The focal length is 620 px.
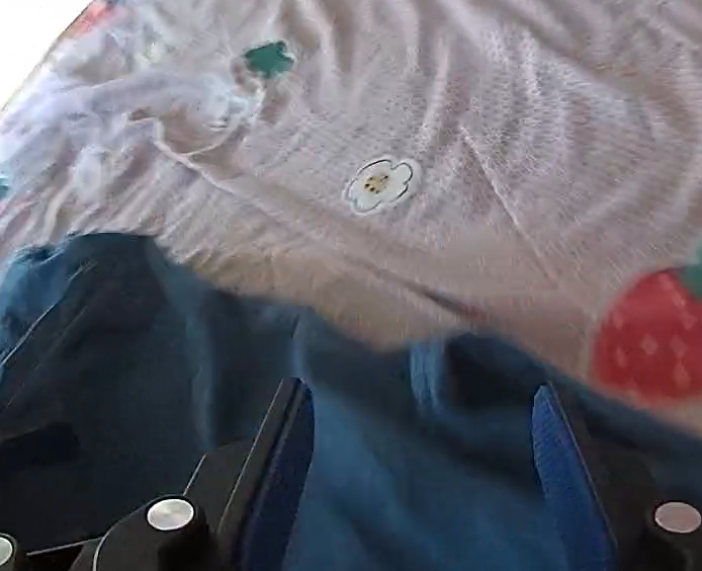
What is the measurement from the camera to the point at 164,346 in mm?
252

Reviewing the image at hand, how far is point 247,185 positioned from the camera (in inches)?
12.88

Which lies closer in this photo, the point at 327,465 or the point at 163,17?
the point at 327,465

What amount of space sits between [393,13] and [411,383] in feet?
0.798

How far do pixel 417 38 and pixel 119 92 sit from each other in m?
0.247

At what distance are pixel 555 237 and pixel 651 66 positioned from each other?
0.319 feet

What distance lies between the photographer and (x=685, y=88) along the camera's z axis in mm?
226

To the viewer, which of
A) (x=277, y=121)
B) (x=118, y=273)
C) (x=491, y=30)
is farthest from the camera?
(x=277, y=121)

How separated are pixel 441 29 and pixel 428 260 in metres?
0.147

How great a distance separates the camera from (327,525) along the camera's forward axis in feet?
0.616

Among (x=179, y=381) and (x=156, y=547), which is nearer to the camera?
(x=156, y=547)

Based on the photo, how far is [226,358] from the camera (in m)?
0.229

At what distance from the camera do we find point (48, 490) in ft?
0.775

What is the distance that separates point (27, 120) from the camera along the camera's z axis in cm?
48.8

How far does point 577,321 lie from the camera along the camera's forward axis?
0.679 ft

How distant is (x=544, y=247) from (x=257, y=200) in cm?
15.4

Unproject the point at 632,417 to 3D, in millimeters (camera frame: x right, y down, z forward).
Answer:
(79, 39, 161)

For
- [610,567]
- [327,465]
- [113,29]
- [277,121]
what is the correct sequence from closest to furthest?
1. [610,567]
2. [327,465]
3. [277,121]
4. [113,29]

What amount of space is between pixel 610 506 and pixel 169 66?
1.451ft

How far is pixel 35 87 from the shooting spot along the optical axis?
0.522 metres

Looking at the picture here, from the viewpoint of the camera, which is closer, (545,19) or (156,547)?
(156,547)

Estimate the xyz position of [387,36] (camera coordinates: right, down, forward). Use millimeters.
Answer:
(19, -143, 336)

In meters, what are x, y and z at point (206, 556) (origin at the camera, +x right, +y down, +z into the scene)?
(-0.020, 0.035, 0.075)
